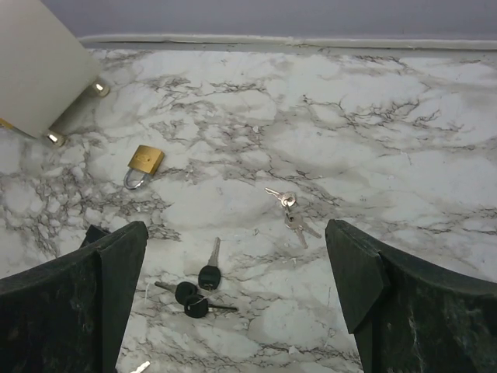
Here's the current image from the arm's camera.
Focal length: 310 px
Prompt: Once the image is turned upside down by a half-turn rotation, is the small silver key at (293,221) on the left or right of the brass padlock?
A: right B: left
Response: B: left

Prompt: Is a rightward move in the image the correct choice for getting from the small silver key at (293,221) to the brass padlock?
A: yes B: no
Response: B: no

